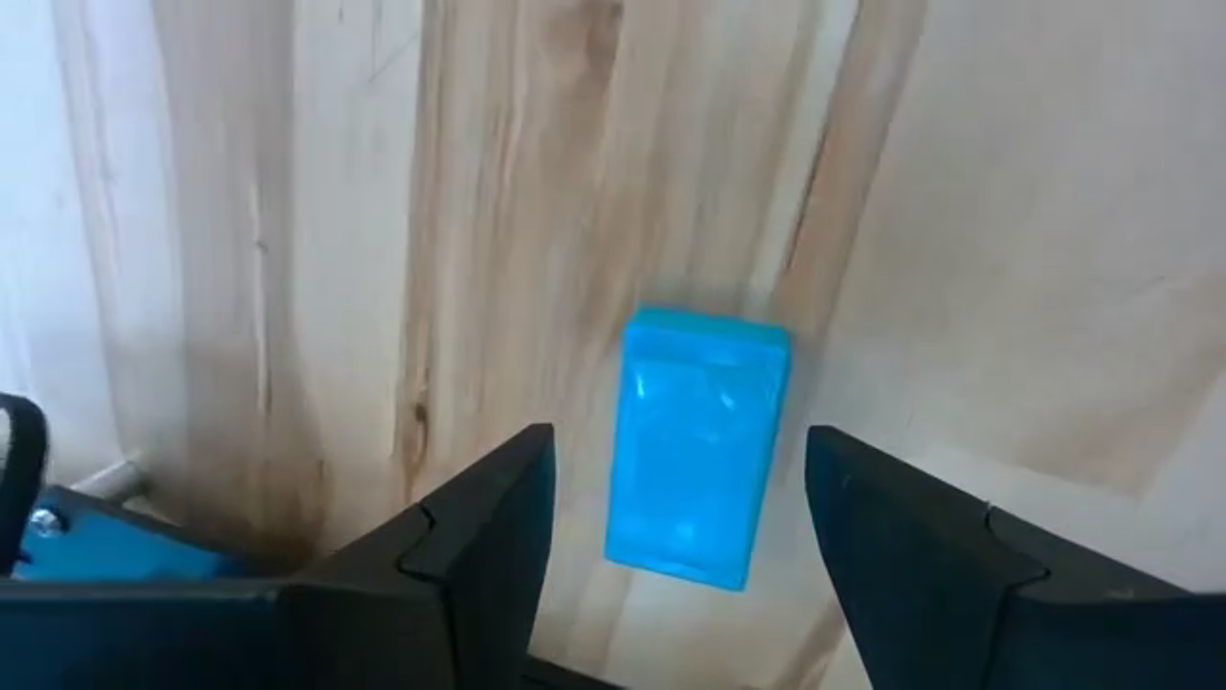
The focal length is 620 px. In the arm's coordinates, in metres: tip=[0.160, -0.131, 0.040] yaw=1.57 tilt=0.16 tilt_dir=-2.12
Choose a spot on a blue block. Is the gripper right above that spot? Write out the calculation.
Blue block: pixel (703, 363)
Spot straight below the gripper: (682, 395)
Gap right in the image ~ 0.004 m
Gap up in the image ~ 0.007 m
Image right, in the arm's axes = (cos(yaw), sin(yaw)) = (cos(1.57), sin(1.57)) = (0.001, 1.000)
Image up, in the arm's axes = (-sin(yaw), cos(yaw)) = (-1.000, 0.001)
Move = gap right * image right + gap up * image up = 0.004 * (0.001, 1.000) + 0.007 * (-1.000, 0.001) = (-0.007, 0.004) m
Target = tip + move = (0.160, -0.131) + (-0.007, 0.004) = (0.153, -0.127) m
Length of the move = sqrt((-0.007)**2 + 0.004**2) = 0.008 m
Lined up (within 0.02 m)? 0.008 < 0.02, so yes
